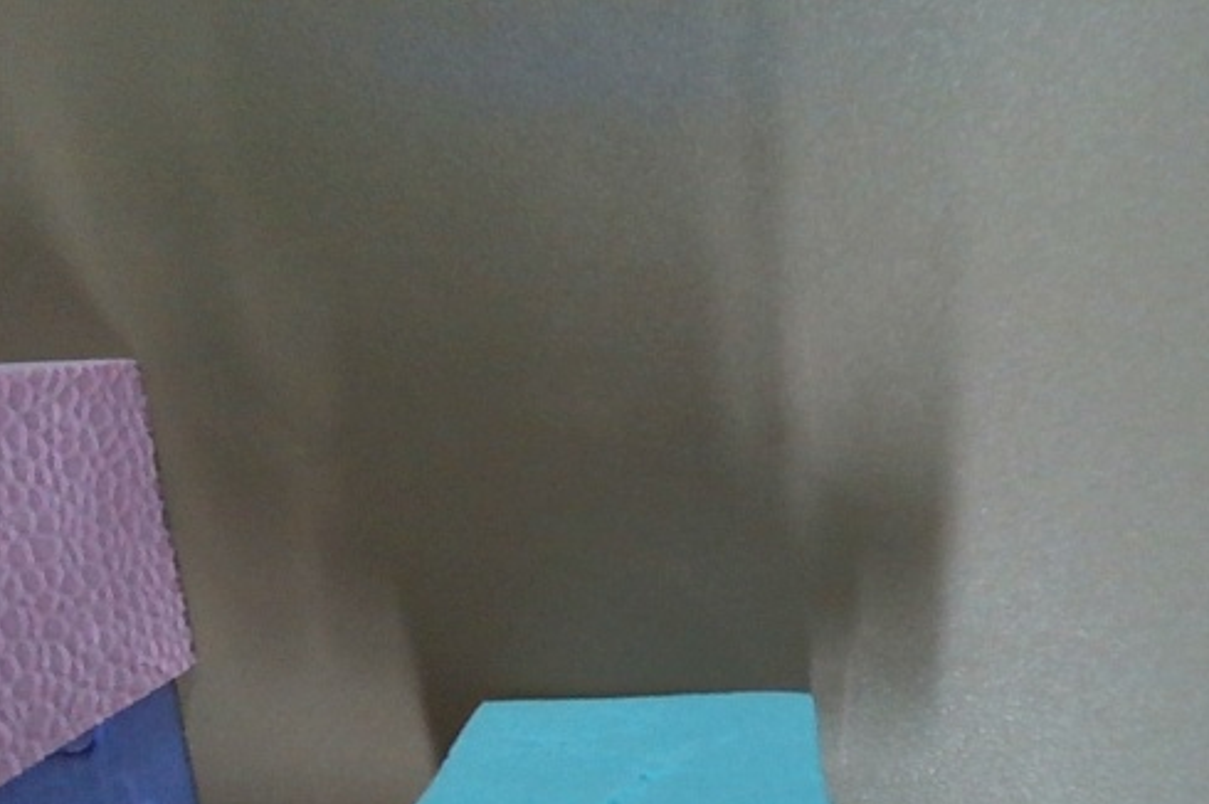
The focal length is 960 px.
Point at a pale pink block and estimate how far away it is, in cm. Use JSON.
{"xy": [40, 620], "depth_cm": 14.6}
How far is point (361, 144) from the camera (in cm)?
15.7
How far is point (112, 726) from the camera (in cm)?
16.5
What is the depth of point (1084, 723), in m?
0.17
